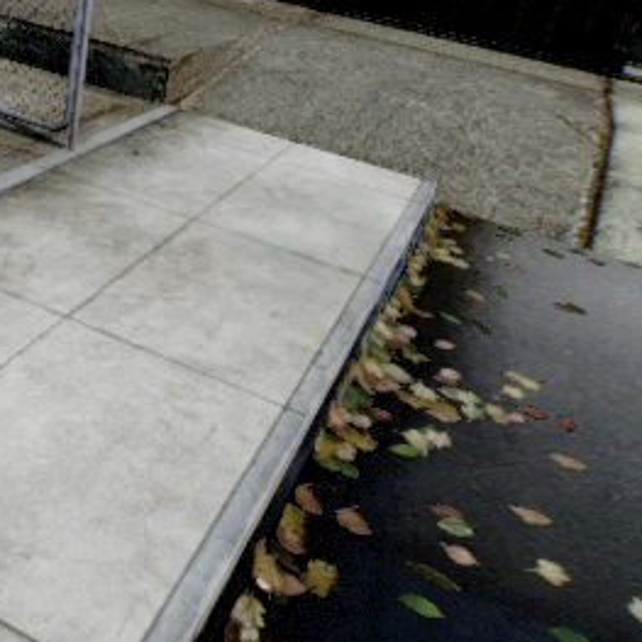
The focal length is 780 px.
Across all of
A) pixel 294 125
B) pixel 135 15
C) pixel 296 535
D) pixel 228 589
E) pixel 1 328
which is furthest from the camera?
pixel 135 15

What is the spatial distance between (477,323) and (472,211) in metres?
2.41

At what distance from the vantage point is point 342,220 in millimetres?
6614

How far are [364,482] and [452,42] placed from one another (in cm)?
1044

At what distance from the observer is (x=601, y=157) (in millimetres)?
9125

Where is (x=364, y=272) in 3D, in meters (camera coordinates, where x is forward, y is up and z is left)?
(5.85, 0.36, -0.26)

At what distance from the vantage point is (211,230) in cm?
581

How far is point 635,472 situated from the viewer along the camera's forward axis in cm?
492

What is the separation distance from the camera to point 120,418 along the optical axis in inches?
145

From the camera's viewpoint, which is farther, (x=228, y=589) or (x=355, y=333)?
(x=355, y=333)

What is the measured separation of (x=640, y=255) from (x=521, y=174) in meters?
1.41

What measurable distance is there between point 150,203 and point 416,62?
605cm

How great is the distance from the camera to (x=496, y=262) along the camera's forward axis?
7.18 meters

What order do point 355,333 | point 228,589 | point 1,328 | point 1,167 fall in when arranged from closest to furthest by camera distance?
1. point 228,589
2. point 1,328
3. point 355,333
4. point 1,167

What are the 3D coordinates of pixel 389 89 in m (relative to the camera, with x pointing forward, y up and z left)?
(9.50, 2.75, -0.72)

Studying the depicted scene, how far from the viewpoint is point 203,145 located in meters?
7.48

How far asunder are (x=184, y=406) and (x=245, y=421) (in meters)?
0.31

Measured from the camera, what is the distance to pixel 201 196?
20.8 feet

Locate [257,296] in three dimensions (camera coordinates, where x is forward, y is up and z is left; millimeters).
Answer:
(5102, 166, 442)

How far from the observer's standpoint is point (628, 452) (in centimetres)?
508

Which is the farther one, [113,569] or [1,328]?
[1,328]

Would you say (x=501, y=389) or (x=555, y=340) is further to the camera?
(x=555, y=340)

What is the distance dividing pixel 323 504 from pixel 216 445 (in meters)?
0.60
